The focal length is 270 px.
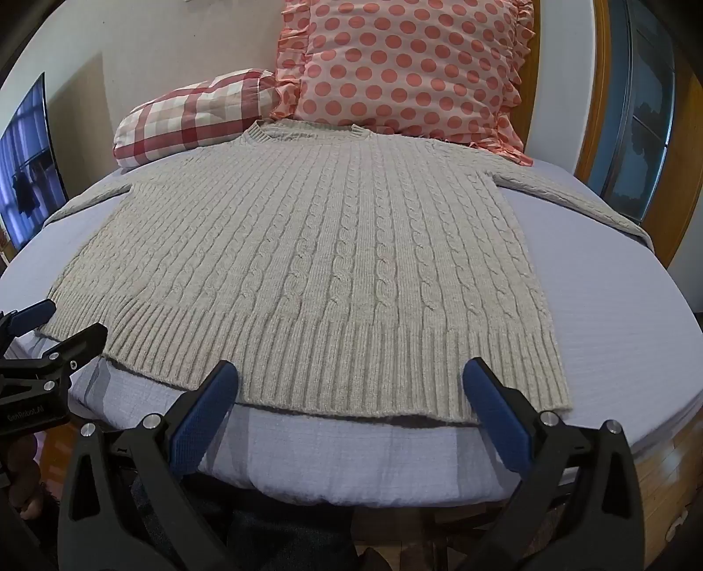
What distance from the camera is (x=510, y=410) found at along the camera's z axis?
2.67 inches

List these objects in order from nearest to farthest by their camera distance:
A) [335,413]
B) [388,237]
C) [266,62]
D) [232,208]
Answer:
[335,413]
[388,237]
[232,208]
[266,62]

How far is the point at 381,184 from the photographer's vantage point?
256 mm

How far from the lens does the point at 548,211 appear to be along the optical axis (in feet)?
0.871

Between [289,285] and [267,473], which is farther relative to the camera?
[289,285]

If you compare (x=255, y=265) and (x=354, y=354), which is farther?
(x=255, y=265)

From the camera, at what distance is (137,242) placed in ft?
0.623

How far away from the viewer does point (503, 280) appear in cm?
15.4

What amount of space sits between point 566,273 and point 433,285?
0.137m

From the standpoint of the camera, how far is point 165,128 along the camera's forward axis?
1.241 feet

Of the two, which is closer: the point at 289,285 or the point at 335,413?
the point at 335,413

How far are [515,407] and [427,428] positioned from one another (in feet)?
0.135

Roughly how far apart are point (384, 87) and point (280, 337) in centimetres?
45.9

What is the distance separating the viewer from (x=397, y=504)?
77 mm

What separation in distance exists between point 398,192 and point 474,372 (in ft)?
0.629

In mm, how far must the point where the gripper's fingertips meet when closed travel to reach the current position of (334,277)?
51

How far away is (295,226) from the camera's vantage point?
0.196 m

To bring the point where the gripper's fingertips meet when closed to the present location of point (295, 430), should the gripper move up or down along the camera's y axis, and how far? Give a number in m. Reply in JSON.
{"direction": "down", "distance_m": 0.021}

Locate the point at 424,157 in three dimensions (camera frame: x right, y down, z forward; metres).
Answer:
(0.100, -0.180, 0.334)

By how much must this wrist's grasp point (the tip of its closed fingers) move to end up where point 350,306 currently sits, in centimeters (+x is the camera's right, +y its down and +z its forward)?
(-0.2, -2.7, 1.0)

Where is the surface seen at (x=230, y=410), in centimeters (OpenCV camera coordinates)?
(-5.3, 5.3, 10.0)

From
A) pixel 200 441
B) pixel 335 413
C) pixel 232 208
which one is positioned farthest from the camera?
pixel 232 208

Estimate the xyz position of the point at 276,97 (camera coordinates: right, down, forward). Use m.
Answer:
(-0.141, -0.354, 0.399)

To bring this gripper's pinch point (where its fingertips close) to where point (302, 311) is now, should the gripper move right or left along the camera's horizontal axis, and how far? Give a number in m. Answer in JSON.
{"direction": "left", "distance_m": 0.027}

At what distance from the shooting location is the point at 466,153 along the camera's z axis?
14.31 inches

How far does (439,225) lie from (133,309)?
0.749 feet

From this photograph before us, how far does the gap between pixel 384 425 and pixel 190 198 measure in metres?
0.286
